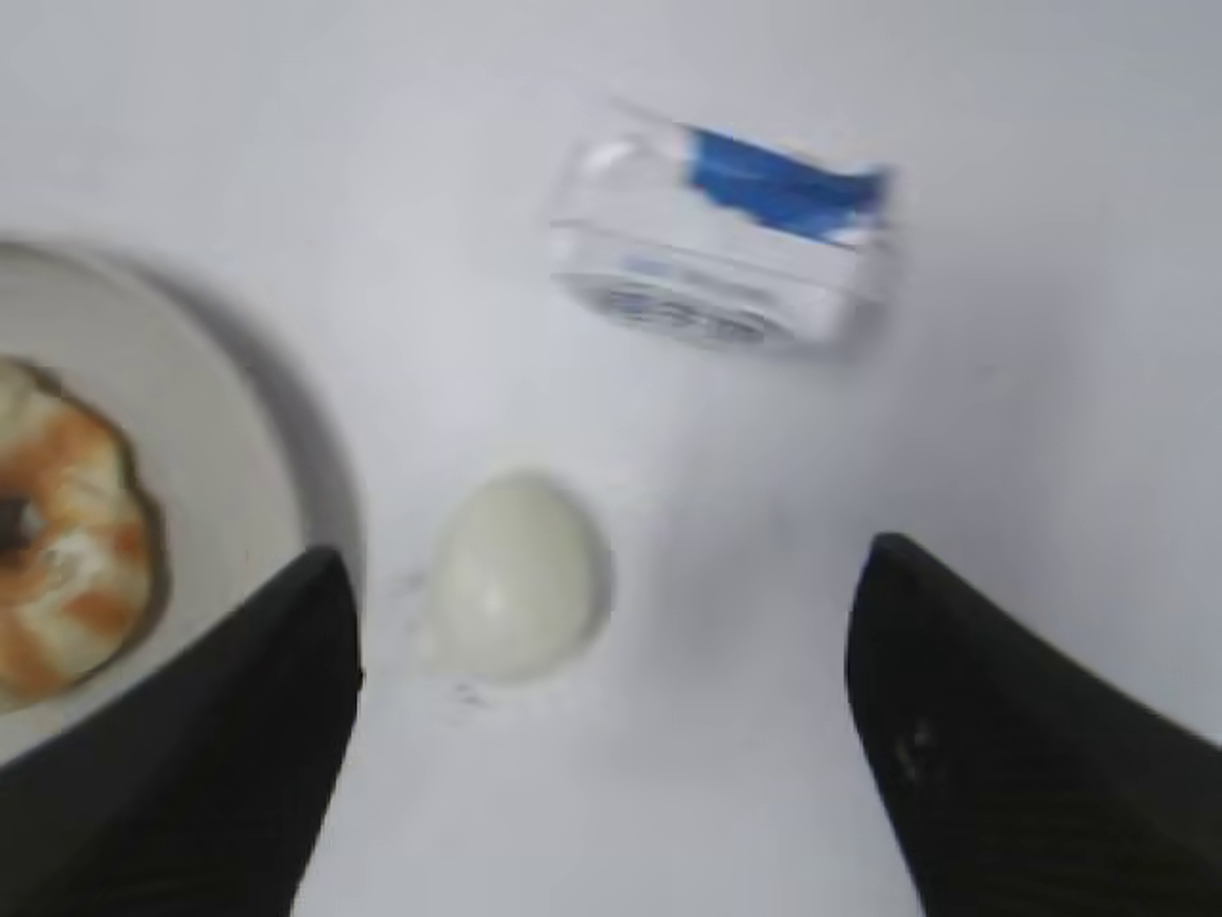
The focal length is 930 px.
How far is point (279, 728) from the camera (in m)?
0.096
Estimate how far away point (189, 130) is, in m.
0.290
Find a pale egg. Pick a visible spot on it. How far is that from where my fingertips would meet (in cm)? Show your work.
Where the fingertips would meet: at (606, 620), depth ~ 12.1 cm
Pale egg: at (514, 574), depth ~ 25.6 cm
Ahead = object depth - fingertip depth = 25.6 - 12.1 = 13.5 cm
Right of the fingertips ~ -2.6 cm
Down from the fingertips ~ 1.6 cm
Distance = sqrt(ahead**2 + right**2 + down**2) = sqrt(13.5**2 + (-2.6)**2 + 1.6**2) = 13.8 cm
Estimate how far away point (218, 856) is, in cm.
8.2
